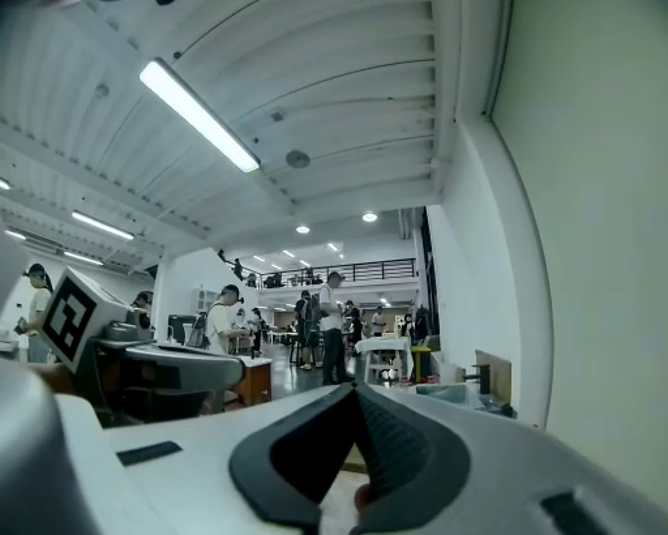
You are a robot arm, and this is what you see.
For pixel x=452, y=268 and pixel x=279, y=227, which is farther from the camera?
pixel x=279, y=227
Answer this for the image: pixel x=277, y=268 closer to the camera than pixel x=439, y=204? Reply YES or NO.
NO
In this picture, how far from the camera is pixel x=320, y=123?
1.58 m
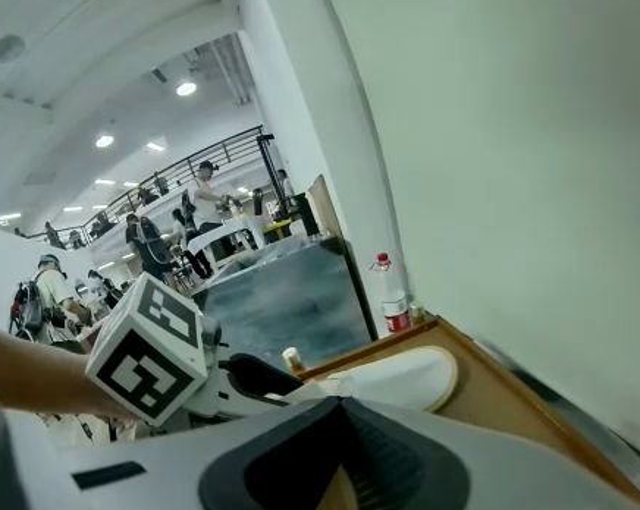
For pixel x=148, y=416 and pixel x=436, y=425, which is farther from the camera?
pixel x=148, y=416
Answer this for the image: pixel x=517, y=298 closer to the camera than pixel x=273, y=428? Reply YES or NO.
NO
In this picture, how far from the camera is pixel x=187, y=409?
0.13 m
